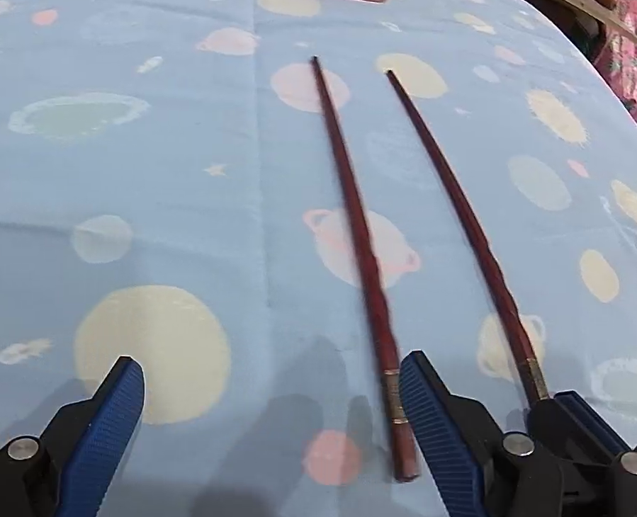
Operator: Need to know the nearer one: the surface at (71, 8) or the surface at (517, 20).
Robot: surface at (71, 8)
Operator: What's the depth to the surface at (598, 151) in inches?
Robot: 11.8
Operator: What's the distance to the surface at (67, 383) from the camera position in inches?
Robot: 4.8
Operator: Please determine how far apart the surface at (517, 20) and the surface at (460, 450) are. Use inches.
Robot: 21.3
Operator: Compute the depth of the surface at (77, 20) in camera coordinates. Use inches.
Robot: 9.3
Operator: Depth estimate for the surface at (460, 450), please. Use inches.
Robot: 3.2
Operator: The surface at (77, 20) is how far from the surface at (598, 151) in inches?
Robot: 16.2
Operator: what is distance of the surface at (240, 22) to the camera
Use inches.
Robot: 10.6
